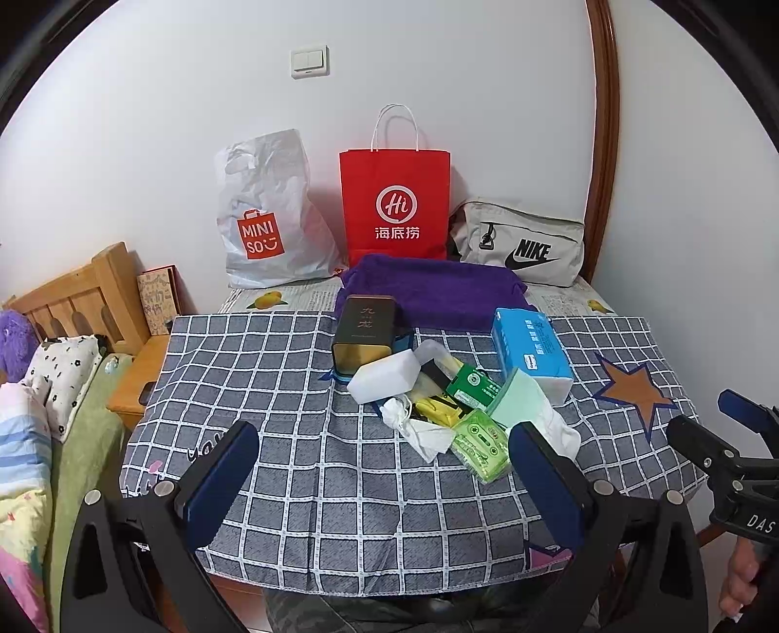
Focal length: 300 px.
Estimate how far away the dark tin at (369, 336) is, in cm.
40.0
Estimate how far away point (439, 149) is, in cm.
61.9
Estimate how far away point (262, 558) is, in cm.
21.7
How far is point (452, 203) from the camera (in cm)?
70.3
